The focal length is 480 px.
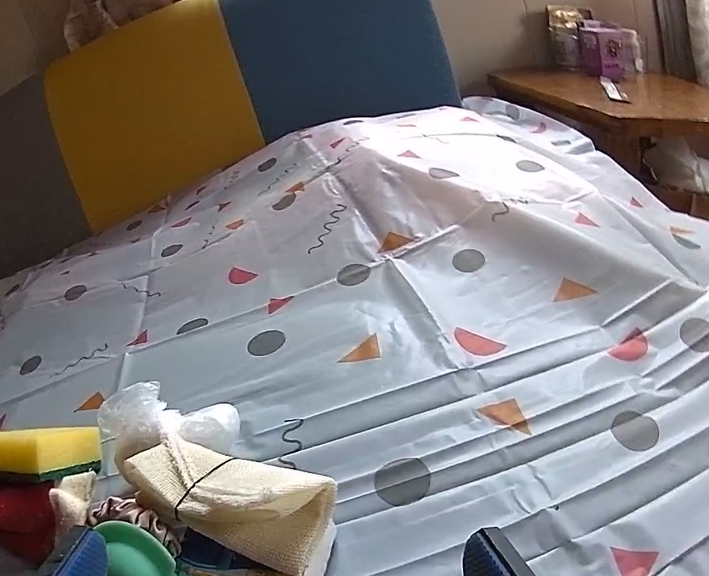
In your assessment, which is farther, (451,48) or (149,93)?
(451,48)

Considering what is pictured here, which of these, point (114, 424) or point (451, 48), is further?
point (451, 48)

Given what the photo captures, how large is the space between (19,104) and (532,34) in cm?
119.7

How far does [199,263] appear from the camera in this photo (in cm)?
52.1

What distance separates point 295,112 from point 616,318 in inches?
26.35

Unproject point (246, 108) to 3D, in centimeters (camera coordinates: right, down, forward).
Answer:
(-17.9, -32.8, 80.6)

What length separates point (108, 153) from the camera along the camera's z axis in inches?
31.51

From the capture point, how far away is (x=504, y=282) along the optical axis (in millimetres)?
361

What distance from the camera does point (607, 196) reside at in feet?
1.390

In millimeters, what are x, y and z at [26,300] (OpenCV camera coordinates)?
(-419, -3, 520)

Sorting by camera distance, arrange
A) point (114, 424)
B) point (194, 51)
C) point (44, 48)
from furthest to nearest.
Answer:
point (44, 48) > point (194, 51) > point (114, 424)

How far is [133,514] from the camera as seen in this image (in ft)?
0.630

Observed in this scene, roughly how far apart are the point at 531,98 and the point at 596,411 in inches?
32.37

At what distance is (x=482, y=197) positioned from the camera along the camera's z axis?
0.420m

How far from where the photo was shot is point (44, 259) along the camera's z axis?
84.3 centimetres

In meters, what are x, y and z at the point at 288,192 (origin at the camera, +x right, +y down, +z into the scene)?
(-0.074, -0.114, 0.556)

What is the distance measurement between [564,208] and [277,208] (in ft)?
1.003

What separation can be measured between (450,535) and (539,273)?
8.75 inches

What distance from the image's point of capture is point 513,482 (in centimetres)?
22.5

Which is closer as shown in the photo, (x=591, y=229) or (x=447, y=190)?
(x=591, y=229)

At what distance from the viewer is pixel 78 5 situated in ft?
2.658

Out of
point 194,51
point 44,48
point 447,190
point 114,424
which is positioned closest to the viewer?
point 114,424

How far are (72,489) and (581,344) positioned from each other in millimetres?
339
